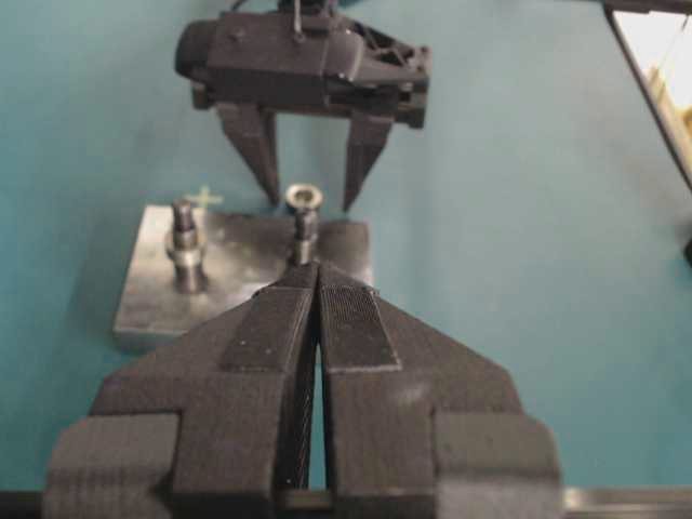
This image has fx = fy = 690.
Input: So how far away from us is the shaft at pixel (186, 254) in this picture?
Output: 0.364 meters
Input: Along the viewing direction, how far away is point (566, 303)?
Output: 0.420 meters
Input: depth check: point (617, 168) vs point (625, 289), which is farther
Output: point (617, 168)
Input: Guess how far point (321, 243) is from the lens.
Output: 0.411 meters
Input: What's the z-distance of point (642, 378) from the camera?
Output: 0.388 meters
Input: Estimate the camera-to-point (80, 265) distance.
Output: 0.404 meters
